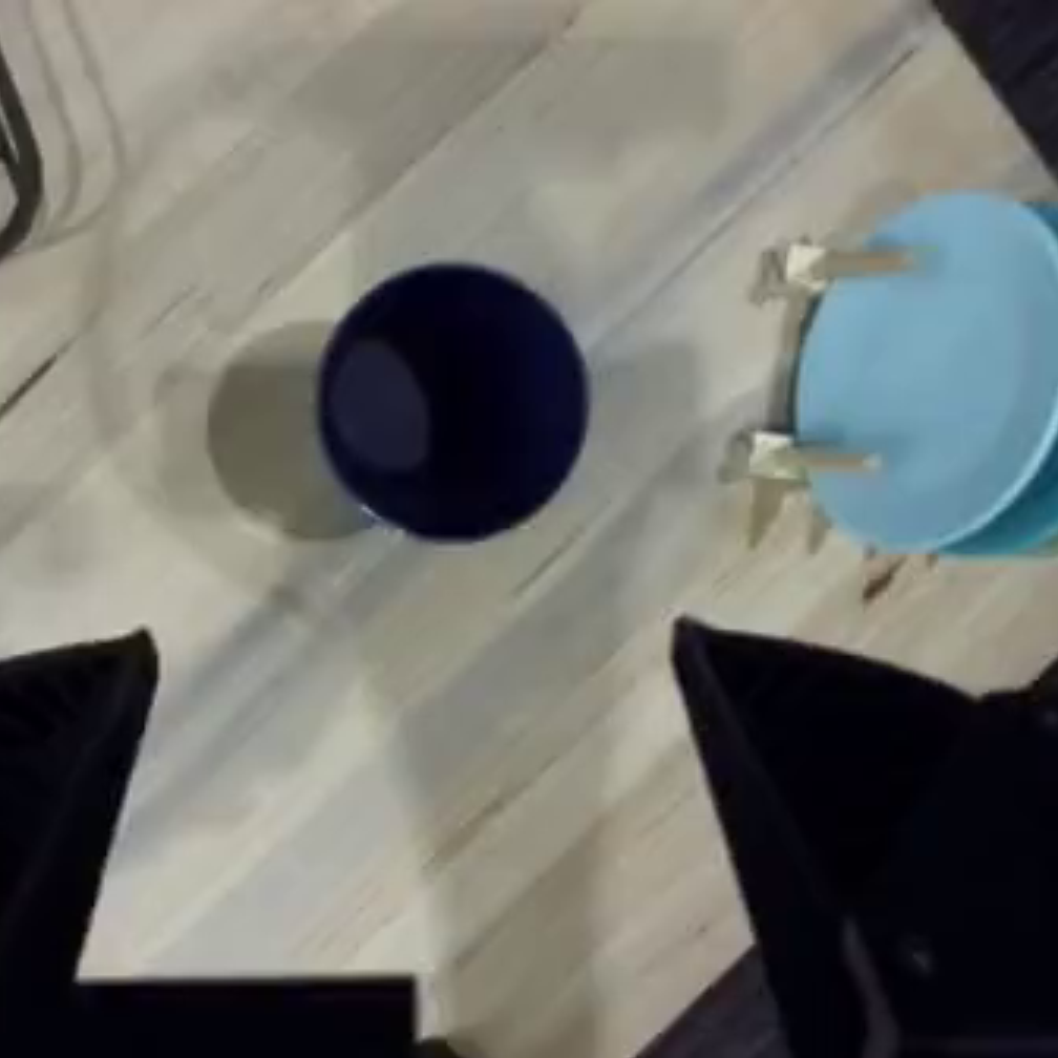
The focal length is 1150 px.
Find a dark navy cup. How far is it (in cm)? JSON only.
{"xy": [451, 363], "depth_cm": 39.4}
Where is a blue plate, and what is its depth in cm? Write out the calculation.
Position in the image: (946, 341)
Edges: (879, 547), (995, 197)
Apparent size = √((995 − 879)² + (547 − 197)²) = 369 px
True size ≈ 11.1 cm
Distance from the camera = focal length × true size ÷ apparent size = 1150 × 11.1 ÷ 369 = 34.6 cm
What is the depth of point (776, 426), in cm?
43.5
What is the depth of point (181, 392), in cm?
40.0
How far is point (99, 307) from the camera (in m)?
0.39
